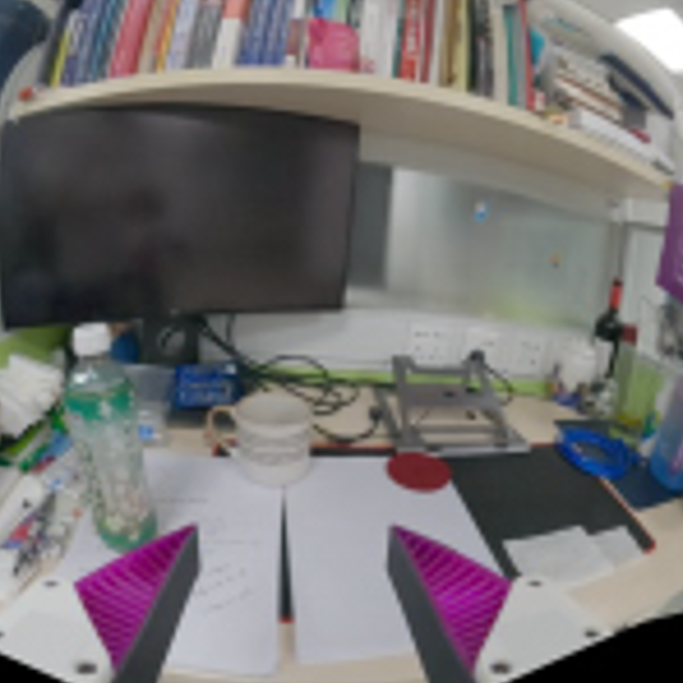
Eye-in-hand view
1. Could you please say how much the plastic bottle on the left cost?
Sorry, the photo can't show its price.
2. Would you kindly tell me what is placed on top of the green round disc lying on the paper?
The disc is actually red, and nothing is on it.
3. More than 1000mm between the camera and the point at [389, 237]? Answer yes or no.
no
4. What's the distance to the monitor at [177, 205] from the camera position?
approximately 520mm
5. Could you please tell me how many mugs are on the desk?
There is one mug on the desk.
